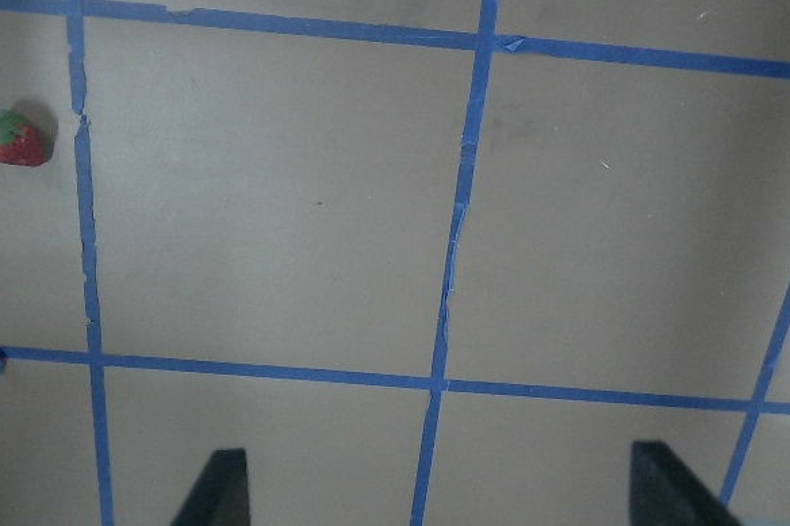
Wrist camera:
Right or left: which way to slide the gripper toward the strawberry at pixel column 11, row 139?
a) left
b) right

a

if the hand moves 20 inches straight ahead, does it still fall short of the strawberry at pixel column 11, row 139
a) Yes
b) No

b

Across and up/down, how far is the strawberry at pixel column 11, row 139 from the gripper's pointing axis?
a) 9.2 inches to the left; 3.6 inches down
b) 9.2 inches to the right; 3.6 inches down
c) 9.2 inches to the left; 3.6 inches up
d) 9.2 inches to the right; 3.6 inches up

c

